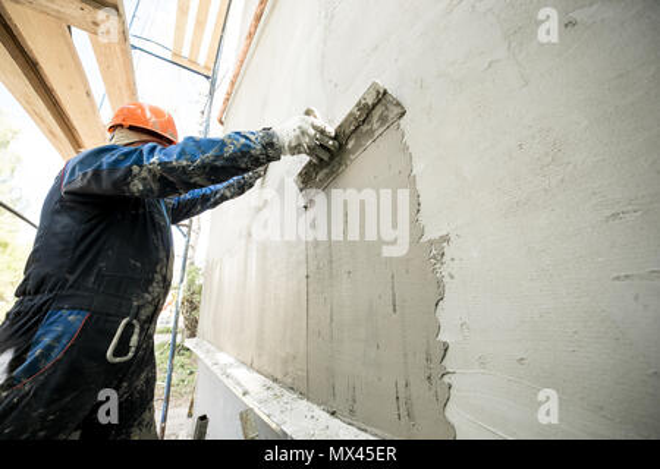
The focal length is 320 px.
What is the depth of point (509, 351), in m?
0.488
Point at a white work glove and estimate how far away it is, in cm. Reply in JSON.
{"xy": [307, 137], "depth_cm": 84.8}
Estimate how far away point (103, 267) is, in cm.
87.2
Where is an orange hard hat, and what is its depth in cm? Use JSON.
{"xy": [145, 120], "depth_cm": 108.7}
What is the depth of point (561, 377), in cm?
44.2
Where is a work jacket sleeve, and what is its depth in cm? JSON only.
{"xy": [167, 166], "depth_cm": 80.0}
